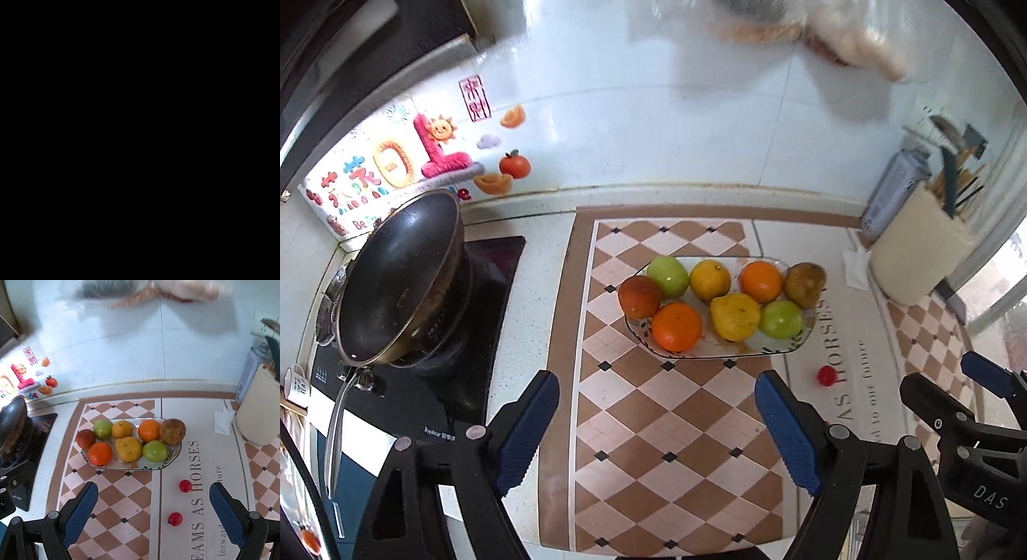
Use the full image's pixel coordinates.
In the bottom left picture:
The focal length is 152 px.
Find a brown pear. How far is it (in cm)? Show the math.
Location: (173, 431)
Edge pixels: (172, 418), (172, 446)
Apparent size = 446 - 418 = 28 px
Actual size ~ 6.4 cm
Distance = focal length * actual size / apparent size = 152 * 6.4 / 28 = 34.7 cm
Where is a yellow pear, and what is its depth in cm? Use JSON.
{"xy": [128, 449], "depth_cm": 34.6}
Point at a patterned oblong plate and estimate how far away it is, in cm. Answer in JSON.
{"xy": [174, 458], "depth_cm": 36.3}
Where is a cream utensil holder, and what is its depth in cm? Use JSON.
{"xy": [269, 417], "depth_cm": 29.5}
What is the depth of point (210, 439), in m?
0.414
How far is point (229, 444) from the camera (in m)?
0.399
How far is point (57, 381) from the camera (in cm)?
47.6
